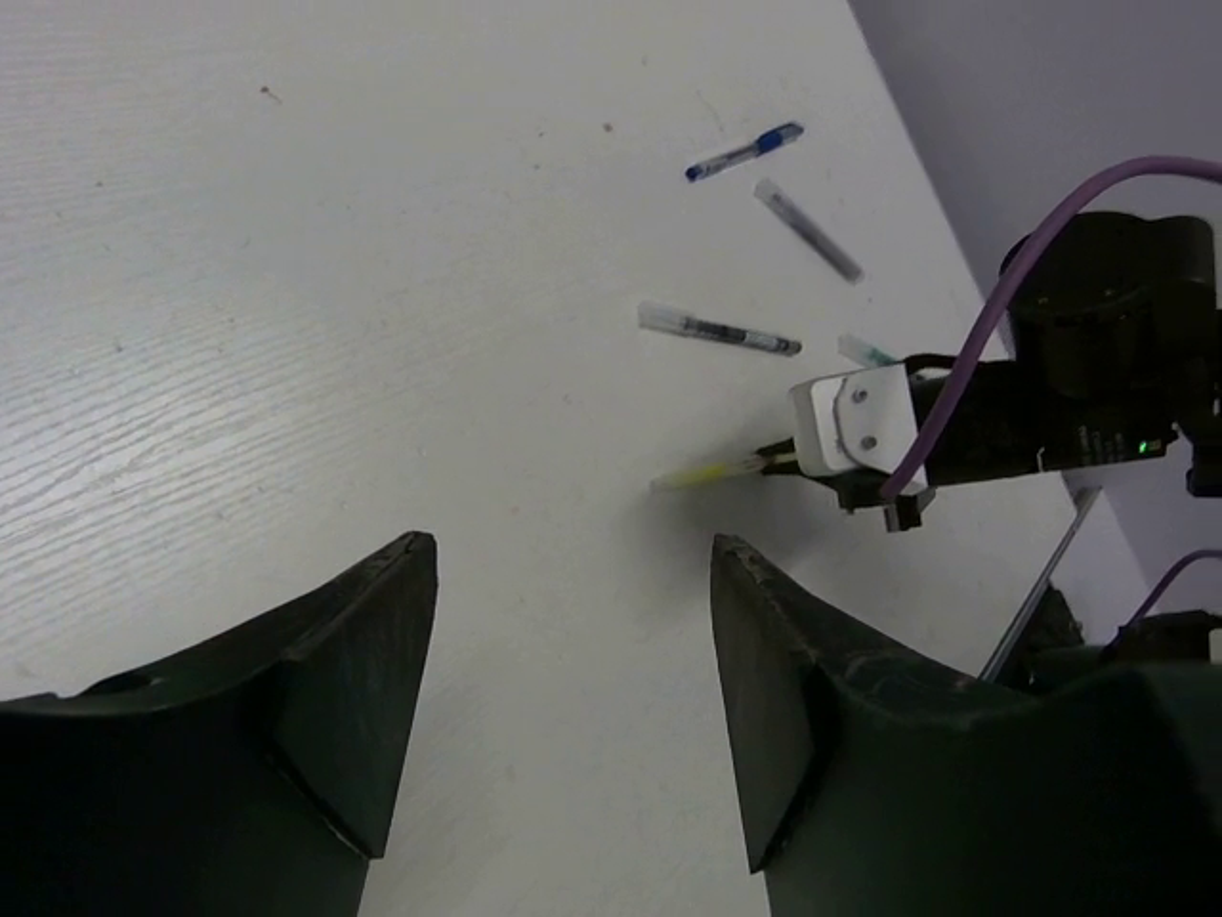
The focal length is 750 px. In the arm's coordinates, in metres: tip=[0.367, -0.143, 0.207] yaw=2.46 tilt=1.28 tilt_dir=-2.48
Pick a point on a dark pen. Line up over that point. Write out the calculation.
Dark pen: pixel (720, 333)
Spot straight below the gripper: (295, 629)
Offset right in the image ~ 0.233 m
Offset up in the image ~ 0.198 m
Image right, in the arm's axes = (cos(yaw), sin(yaw)) = (cos(2.46), sin(2.46)) = (-0.777, 0.630)
Image up, in the arm's axes = (-sin(yaw), cos(yaw)) = (-0.630, -0.777)
Move = offset right * image right + offset up * image up = 0.233 * (-0.777, 0.630) + 0.198 * (-0.630, -0.777) = (-0.306, -0.007) m
Goal = tip + move = (0.367, -0.143) + (-0.306, -0.007) = (0.061, -0.150) m
Length of the move = sqrt((-0.306)**2 + (-0.007)**2) = 0.306 m
Already lined up (within 0.02 m)? 0.306 >= 0.02, so no
